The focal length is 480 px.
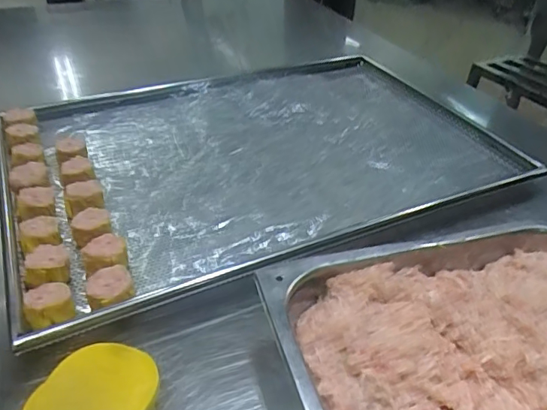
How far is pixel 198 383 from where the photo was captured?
0.38 metres

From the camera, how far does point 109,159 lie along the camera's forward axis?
2.054 ft

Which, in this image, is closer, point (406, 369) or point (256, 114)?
point (406, 369)

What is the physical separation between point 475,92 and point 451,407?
1.56m

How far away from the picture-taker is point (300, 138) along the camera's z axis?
2.261ft

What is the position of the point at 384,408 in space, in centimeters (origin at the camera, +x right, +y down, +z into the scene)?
(7.4, 13.6, 31.8)

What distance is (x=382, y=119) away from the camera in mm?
745

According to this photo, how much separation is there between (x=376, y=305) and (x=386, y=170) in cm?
29.4

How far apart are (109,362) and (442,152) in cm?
50.1

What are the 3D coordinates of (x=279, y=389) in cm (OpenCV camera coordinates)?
(0.5, 14.3, 37.1)

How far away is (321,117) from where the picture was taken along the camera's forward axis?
734 mm

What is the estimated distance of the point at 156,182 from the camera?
23.18 inches

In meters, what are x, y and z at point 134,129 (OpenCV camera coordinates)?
(-0.197, -0.108, 0.686)

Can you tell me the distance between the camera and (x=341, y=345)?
0.34 m

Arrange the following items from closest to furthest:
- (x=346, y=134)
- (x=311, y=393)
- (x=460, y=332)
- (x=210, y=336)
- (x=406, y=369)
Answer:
1. (x=311, y=393)
2. (x=406, y=369)
3. (x=460, y=332)
4. (x=210, y=336)
5. (x=346, y=134)

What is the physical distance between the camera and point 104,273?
0.42 metres

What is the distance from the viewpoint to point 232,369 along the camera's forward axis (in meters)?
0.39

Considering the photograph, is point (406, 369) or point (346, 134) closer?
point (406, 369)

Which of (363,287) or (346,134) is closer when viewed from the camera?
(363,287)

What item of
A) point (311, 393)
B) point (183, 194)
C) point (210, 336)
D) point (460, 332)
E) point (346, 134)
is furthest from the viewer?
point (346, 134)

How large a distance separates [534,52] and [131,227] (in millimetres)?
2155

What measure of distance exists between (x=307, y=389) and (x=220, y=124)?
47.5 centimetres

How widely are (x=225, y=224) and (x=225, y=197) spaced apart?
61mm
